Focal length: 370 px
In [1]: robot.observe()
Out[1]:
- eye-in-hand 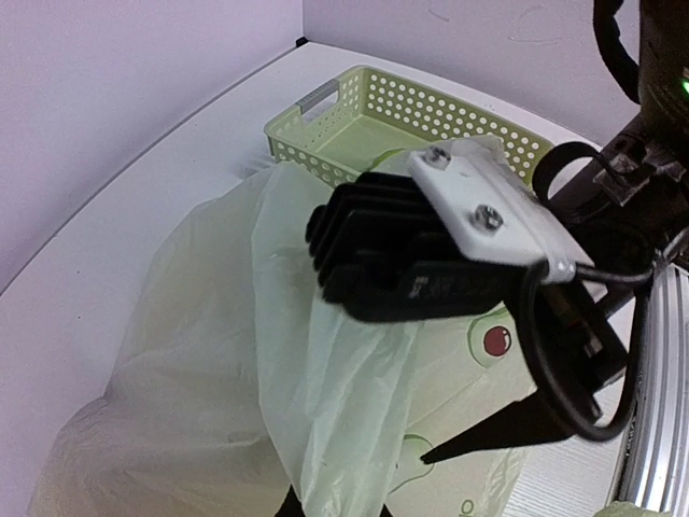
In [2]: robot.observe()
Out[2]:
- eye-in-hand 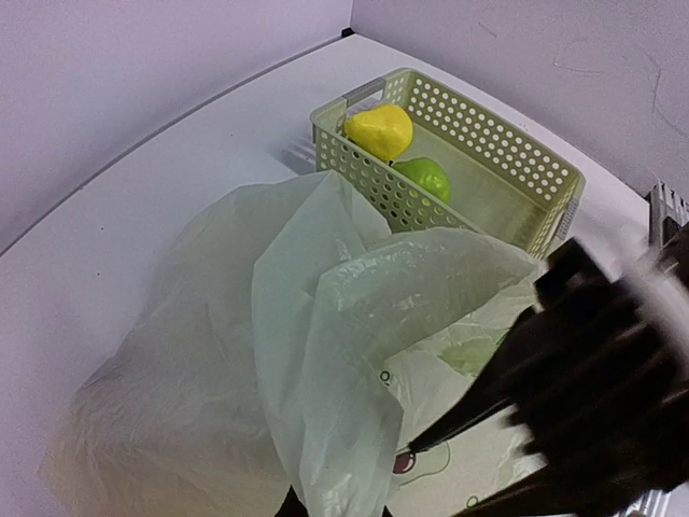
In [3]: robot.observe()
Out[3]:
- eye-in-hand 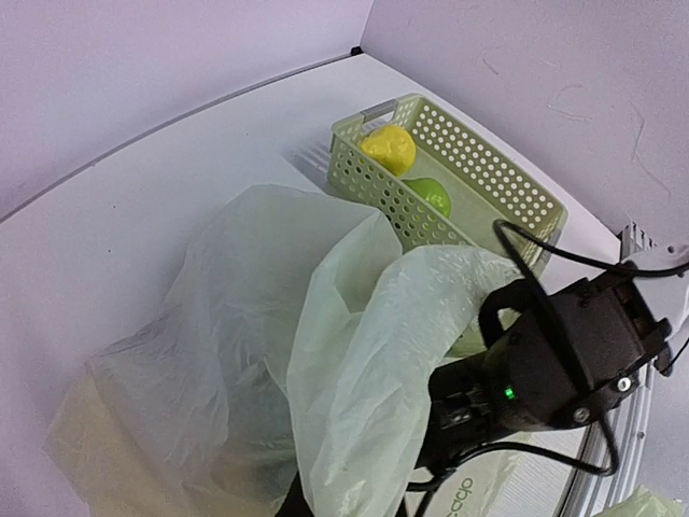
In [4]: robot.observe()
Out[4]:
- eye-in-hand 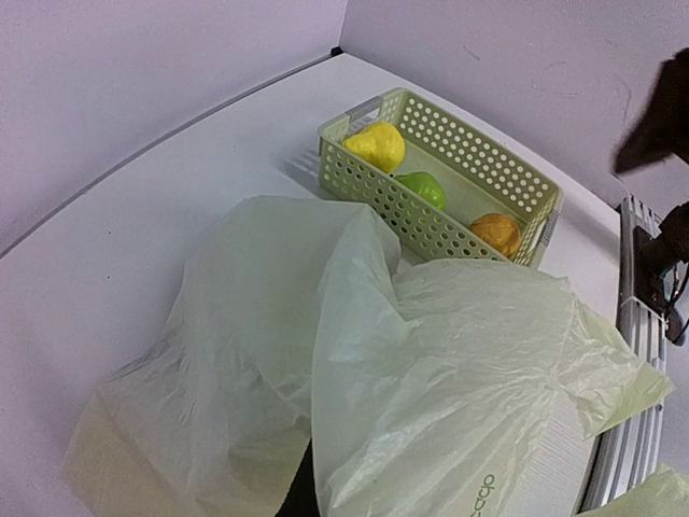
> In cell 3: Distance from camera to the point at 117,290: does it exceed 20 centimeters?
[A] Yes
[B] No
[A]
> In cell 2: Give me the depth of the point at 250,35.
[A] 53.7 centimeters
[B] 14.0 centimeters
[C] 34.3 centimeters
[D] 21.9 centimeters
[A]
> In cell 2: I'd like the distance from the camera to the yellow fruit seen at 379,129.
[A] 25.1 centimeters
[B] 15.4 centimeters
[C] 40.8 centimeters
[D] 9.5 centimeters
[C]
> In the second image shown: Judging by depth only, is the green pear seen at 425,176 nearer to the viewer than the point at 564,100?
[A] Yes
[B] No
[A]
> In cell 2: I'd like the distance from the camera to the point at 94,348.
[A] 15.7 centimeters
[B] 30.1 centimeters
[B]
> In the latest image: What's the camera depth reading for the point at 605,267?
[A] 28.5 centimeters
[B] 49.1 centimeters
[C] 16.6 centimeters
[B]
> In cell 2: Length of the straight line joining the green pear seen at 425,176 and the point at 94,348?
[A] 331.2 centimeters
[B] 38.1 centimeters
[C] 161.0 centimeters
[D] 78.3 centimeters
[B]
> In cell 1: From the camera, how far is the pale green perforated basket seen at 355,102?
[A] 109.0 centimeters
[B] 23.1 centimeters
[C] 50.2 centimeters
[C]
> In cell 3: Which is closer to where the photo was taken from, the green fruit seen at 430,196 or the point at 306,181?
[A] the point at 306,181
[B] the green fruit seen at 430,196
[B]
